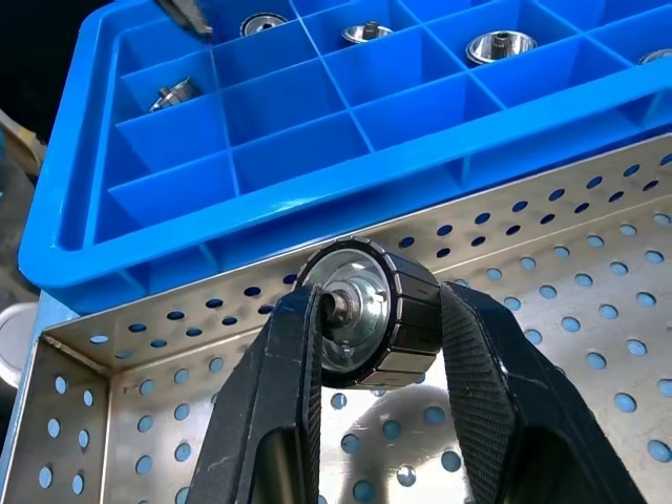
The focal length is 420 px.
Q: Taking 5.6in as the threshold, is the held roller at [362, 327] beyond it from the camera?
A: no
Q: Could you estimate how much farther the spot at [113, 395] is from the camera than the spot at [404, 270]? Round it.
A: 3in
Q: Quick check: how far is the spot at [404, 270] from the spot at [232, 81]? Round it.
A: 8in
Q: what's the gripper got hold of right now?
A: a black and silver cylindrical part
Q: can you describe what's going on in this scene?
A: a black two-fingered gripper is holding a round part above a metal tray full of small holes. behind it is a blue bin split into square compartments, and some of them have shiny metal parts inside.
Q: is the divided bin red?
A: no, it's blue
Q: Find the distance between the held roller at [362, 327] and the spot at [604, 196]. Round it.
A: 5in
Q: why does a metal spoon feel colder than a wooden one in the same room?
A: metal conducts heat away from your hand faster than wood does.
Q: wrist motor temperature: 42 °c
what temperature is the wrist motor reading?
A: 42 °c
